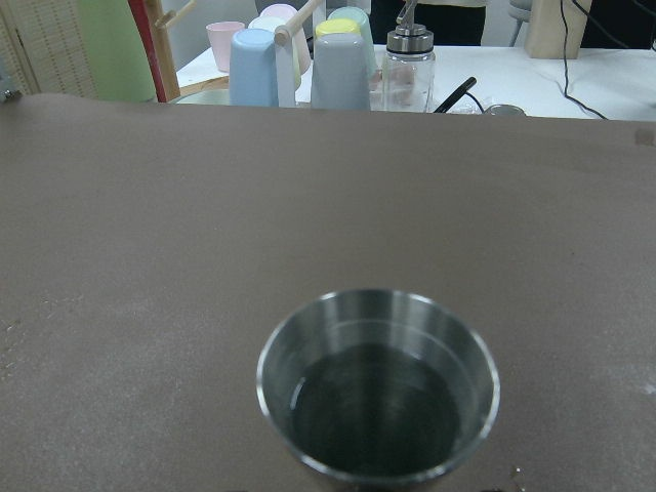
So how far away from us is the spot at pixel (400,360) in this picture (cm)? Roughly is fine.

11 centimetres, roughly.

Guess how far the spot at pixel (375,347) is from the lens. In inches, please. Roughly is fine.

I'd say 4 inches.

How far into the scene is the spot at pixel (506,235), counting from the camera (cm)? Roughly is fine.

It's about 32 centimetres away.

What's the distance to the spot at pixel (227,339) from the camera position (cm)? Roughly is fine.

Roughly 25 centimetres from the viewpoint.

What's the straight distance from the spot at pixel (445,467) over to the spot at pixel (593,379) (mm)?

About 183 millimetres.

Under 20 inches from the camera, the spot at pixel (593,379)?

yes

